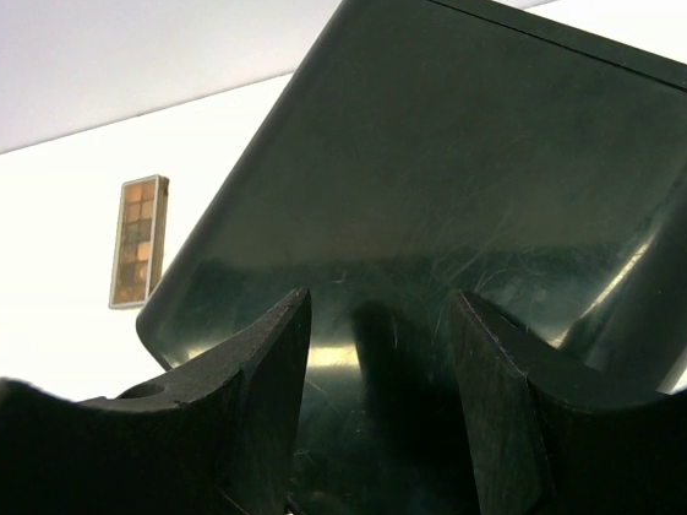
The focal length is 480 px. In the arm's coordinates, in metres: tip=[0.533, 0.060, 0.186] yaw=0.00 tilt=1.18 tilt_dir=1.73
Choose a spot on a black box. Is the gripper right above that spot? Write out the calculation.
Black box: pixel (479, 151)
Where the gripper would land: (398, 310)
Error right in the image ~ 0.032 m
Error up in the image ~ 0.052 m
Image right, in the arm's axes = (cos(yaw), sin(yaw)) = (cos(0.00), sin(0.00)) = (1.000, 0.000)
Image up, in the arm's axes = (-sin(yaw), cos(yaw)) = (0.000, 1.000)
Move = error right * image right + error up * image up = 0.032 * (1.000, 0.000) + 0.052 * (0.000, 1.000) = (0.032, 0.052) m
Target = tip + move = (0.533, 0.060) + (0.032, 0.052) = (0.565, 0.112) m
Distance to move = sqrt(0.032**2 + 0.052**2) = 0.061 m
Lined up (within 0.02 m)? 0.061 >= 0.02, so no
